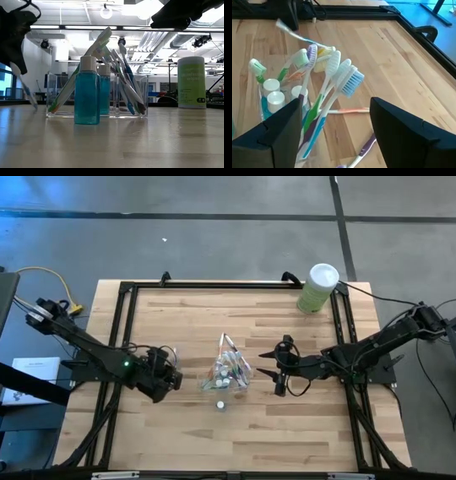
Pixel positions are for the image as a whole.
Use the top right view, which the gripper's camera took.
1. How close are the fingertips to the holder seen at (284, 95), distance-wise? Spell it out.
fifteen centimetres
